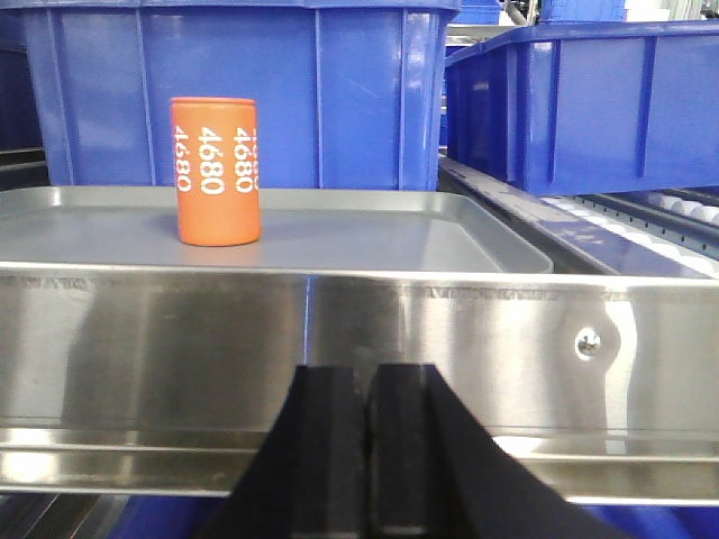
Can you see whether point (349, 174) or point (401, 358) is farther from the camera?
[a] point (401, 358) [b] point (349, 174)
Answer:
b
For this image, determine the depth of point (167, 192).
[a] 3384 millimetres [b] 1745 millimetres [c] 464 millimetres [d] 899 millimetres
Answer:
c
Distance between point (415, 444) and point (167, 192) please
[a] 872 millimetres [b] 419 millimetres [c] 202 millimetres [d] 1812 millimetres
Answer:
b
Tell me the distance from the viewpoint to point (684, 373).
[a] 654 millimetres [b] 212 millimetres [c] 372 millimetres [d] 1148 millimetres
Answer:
b
